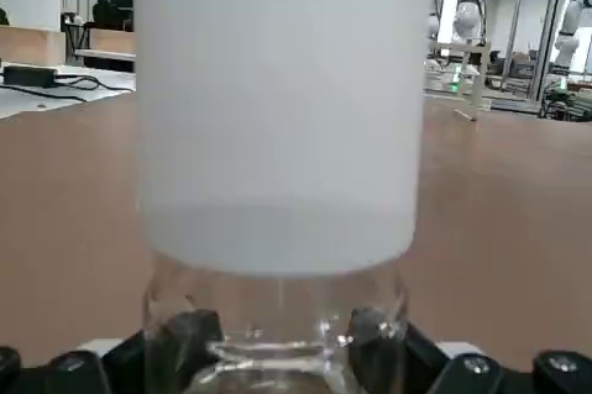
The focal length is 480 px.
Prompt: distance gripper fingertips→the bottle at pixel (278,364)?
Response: Looks like 65 mm.

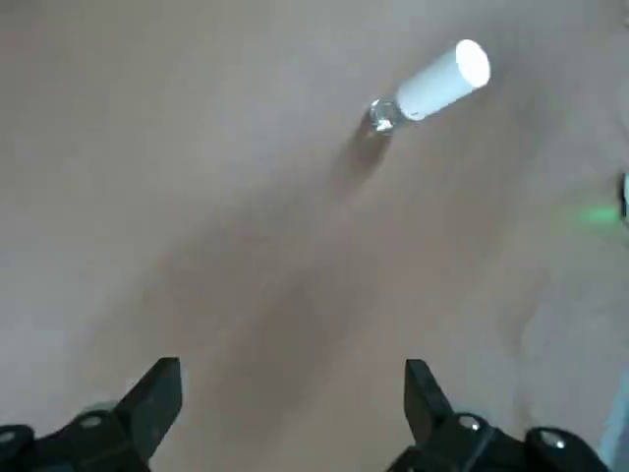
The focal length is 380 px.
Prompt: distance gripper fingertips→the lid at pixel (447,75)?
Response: Looks like 436 mm.

